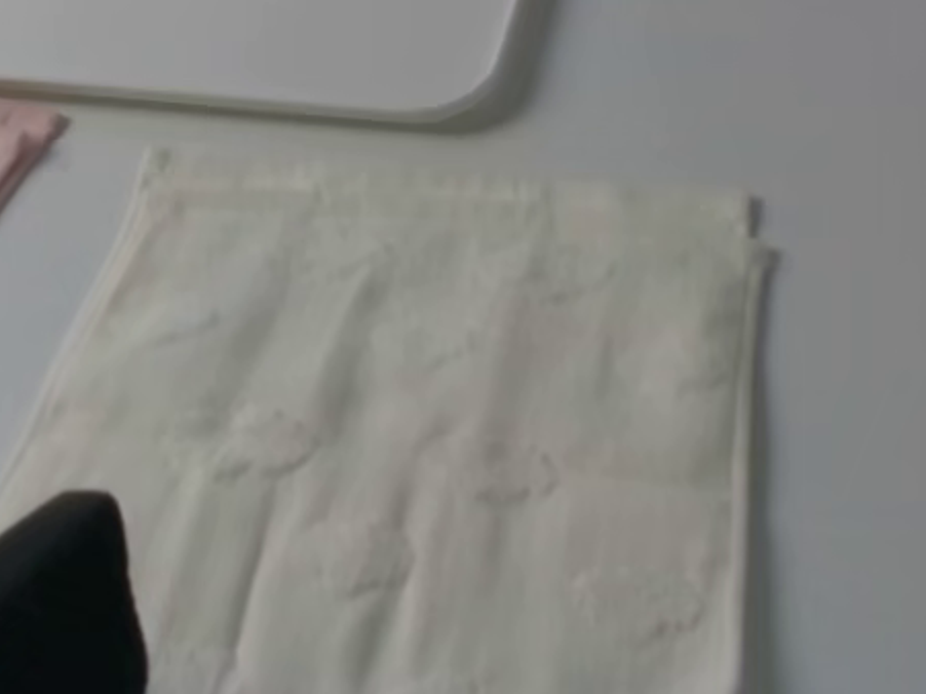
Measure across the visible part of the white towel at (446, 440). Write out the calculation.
True span ≈ 23.9 cm
Edges: (36, 416), (745, 458)
Span in pixels = √((745 − 36)² + (458 − 416)²) = 710 px
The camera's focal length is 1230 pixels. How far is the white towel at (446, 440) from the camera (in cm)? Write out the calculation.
Distance = focal length × true span ÷ span in pixels = 1230 × 23.9 ÷ 710 = 41.4 cm
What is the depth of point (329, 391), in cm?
42.1
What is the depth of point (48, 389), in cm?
43.3
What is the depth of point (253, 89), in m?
0.527
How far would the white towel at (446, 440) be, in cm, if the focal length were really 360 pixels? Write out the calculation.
Distance = focal length × true span ÷ span in pixels = 360 × 23.9 ÷ 710 = 12.1 cm
